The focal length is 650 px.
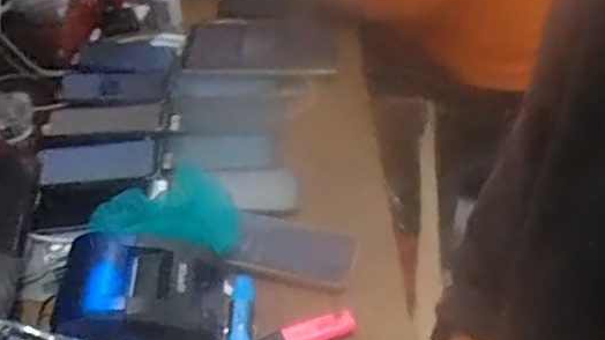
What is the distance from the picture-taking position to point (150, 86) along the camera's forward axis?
0.97 metres

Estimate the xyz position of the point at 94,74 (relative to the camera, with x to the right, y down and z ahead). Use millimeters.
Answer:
(-318, -145, 994)

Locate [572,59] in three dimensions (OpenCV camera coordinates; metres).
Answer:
(0.109, -0.044, 0.267)

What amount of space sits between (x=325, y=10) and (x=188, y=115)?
1.099ft

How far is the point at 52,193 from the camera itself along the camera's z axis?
80.0 centimetres

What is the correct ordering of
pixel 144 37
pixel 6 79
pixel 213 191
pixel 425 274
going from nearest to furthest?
pixel 213 191, pixel 425 274, pixel 6 79, pixel 144 37

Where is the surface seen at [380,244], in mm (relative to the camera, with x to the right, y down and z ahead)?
(114, 109, 953)

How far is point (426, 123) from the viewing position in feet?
3.35

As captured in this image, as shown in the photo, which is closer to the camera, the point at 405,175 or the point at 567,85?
the point at 567,85

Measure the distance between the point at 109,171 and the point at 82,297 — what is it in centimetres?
26.2

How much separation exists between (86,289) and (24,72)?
51.6 cm

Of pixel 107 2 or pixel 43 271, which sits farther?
pixel 107 2

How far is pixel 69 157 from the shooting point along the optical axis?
33.18 inches

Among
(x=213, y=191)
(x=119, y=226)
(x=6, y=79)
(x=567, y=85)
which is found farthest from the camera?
(x=6, y=79)

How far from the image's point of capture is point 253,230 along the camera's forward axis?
2.485 ft

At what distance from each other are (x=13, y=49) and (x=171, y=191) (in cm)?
36.2

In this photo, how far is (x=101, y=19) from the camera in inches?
46.18

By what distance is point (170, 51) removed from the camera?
41.83 inches

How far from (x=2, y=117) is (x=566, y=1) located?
2.700ft

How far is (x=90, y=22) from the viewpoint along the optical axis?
3.747 ft

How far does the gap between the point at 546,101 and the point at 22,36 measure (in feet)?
3.00

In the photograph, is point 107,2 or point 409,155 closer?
point 409,155

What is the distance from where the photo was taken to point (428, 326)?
87.8 cm
